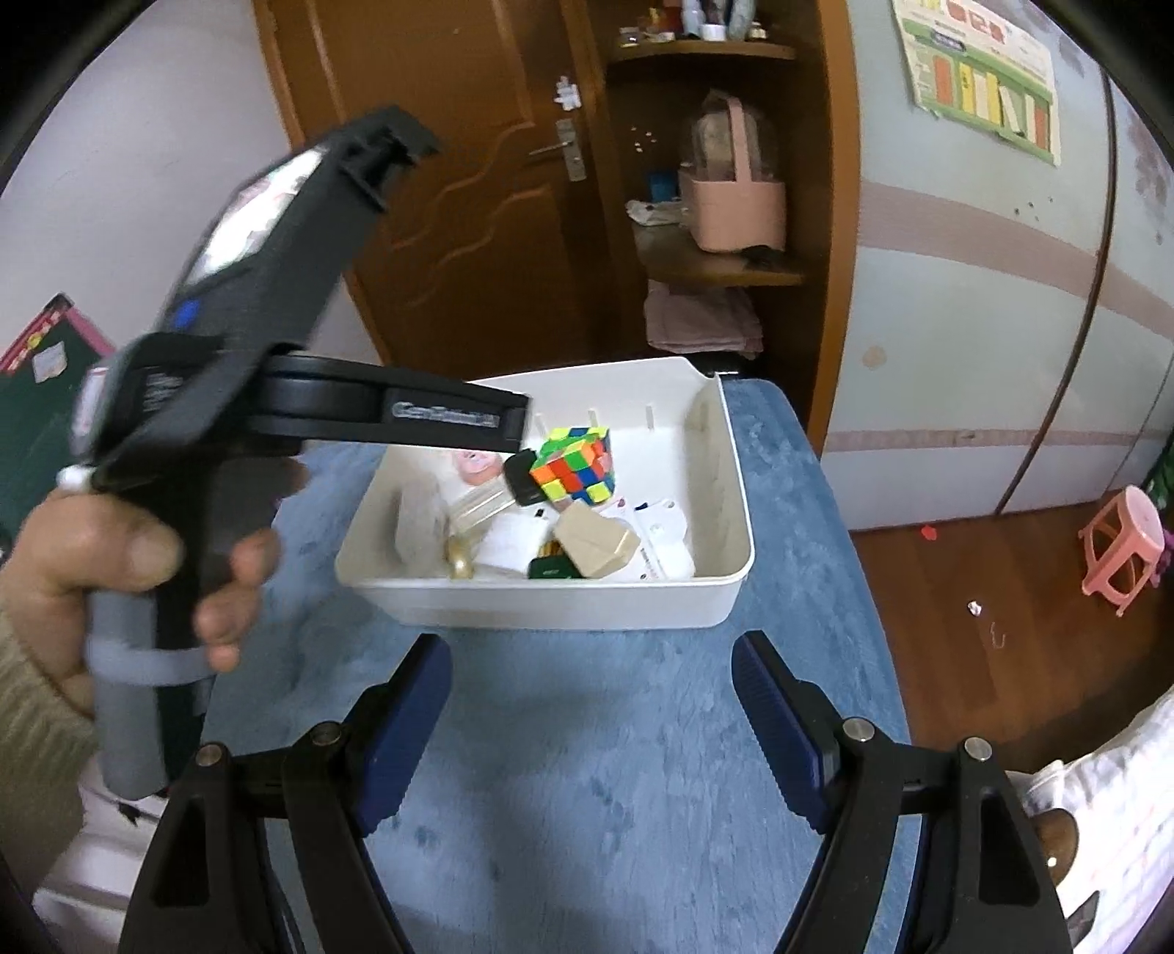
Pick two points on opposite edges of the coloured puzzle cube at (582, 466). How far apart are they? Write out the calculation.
Actual span ≈ 6.9 cm
Edge pixels: (533, 466), (612, 466)
Span in pixels = 612 - 533 = 79 px
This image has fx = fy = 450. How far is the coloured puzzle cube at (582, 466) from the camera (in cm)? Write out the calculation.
Distance = focal length · actual span / span in pixels = 450 · 6.9 / 79 = 39.3 cm
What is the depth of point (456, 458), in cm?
48.8
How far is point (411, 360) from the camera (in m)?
1.416
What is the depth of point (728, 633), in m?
0.317
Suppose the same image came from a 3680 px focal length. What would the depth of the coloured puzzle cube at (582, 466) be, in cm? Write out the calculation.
Distance = focal length · actual span / span in pixels = 3680 · 6.9 / 79 = 321.4 cm
